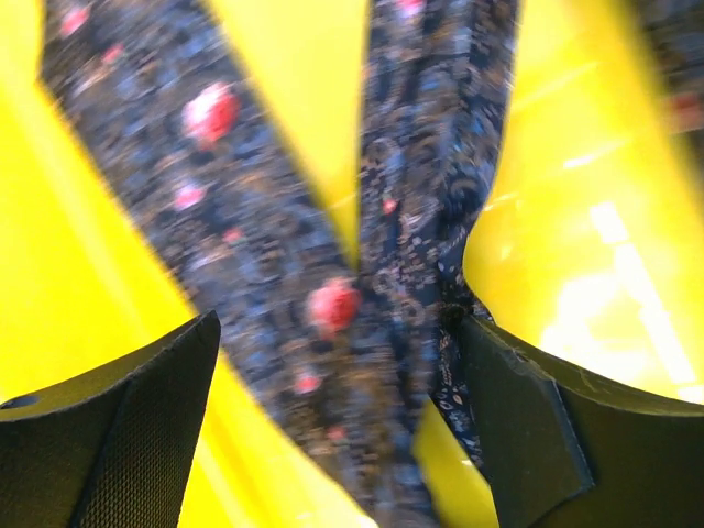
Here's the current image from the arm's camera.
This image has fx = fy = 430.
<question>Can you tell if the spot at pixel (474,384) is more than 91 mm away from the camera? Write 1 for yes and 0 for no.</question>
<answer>1</answer>
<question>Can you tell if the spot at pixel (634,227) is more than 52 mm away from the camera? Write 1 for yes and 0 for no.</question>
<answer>1</answer>
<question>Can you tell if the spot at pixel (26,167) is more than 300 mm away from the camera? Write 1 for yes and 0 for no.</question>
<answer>0</answer>
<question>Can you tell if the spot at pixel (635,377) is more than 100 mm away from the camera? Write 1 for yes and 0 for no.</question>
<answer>1</answer>
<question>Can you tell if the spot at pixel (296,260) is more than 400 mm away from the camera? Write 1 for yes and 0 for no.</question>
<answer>0</answer>
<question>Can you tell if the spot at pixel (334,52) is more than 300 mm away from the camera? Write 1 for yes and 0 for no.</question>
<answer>0</answer>
